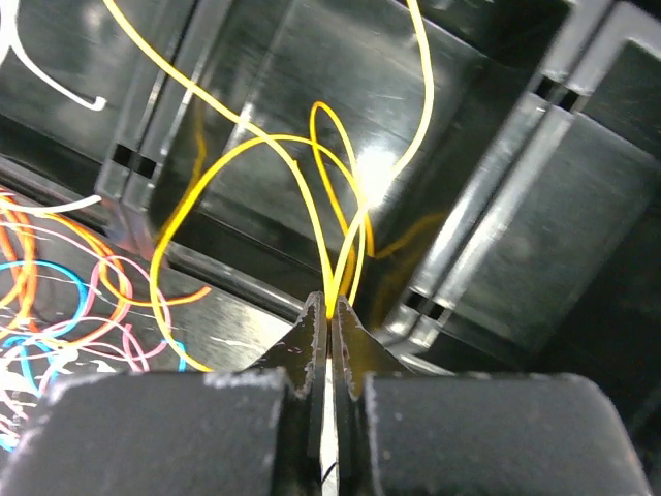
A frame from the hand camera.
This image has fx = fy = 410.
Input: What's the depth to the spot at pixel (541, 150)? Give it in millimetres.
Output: Its depth is about 144 mm.
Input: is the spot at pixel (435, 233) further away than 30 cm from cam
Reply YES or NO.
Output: NO
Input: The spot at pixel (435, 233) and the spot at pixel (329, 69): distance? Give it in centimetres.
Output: My estimate is 10.8 cm.
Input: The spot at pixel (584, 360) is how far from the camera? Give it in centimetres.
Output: About 24.0 cm from the camera.
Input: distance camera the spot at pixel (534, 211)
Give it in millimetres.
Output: Roughly 227 mm.
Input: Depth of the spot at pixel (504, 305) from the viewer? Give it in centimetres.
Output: 24.3 cm or so.
